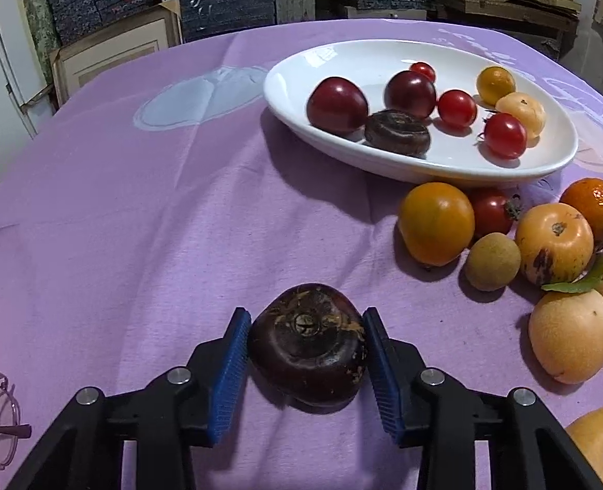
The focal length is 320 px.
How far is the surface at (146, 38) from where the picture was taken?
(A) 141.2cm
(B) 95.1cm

(B)

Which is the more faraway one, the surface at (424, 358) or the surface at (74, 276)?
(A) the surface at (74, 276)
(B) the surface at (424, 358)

(A)

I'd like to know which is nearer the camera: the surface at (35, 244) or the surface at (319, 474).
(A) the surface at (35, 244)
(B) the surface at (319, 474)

(B)

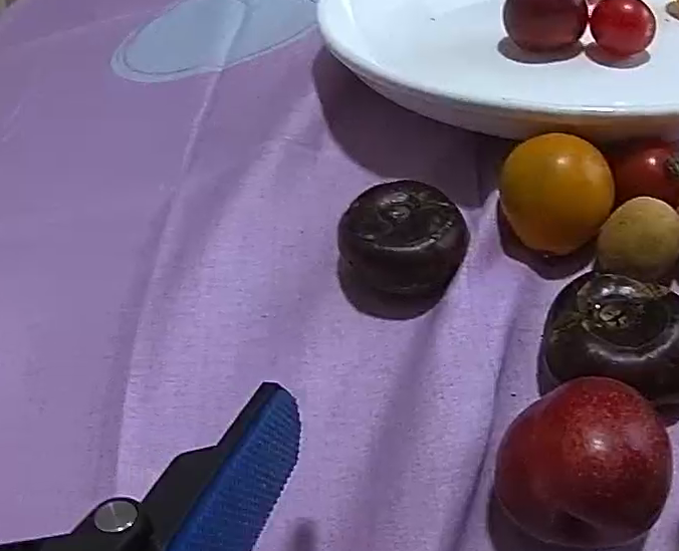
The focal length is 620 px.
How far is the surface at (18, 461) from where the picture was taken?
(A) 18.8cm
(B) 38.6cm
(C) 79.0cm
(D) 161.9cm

(A)

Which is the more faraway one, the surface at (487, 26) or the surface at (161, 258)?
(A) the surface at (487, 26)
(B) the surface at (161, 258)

(A)

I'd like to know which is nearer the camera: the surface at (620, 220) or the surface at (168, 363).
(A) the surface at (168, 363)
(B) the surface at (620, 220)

(B)

